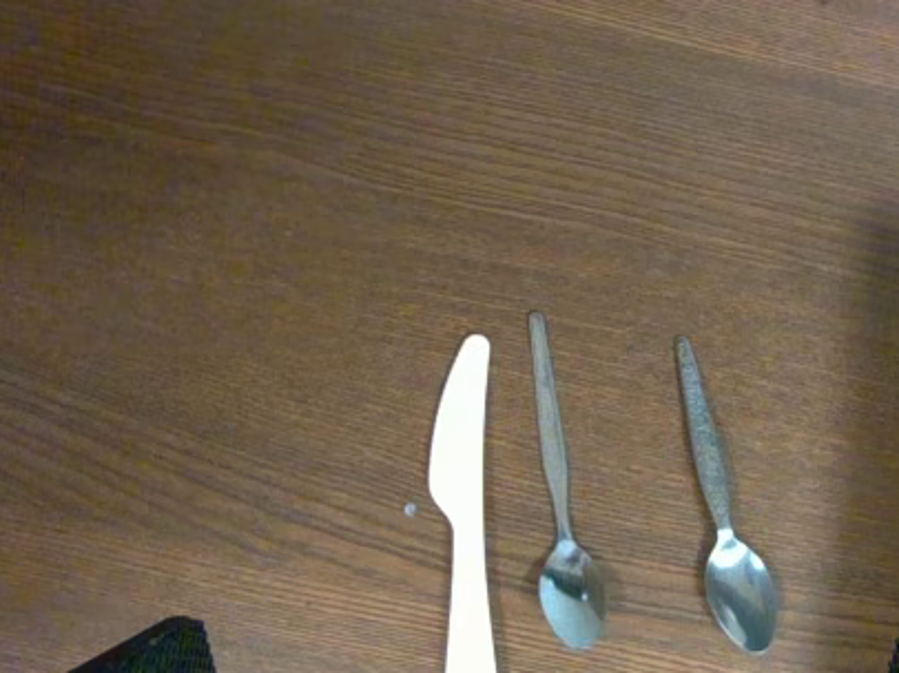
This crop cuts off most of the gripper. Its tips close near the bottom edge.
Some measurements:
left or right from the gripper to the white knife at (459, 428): Left
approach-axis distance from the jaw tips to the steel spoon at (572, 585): 6.4 inches
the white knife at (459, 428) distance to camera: 12.1 inches
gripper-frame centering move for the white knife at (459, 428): Left by 1.7 inches, then down by 2.9 inches
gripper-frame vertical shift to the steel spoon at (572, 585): Down by 5.0 inches
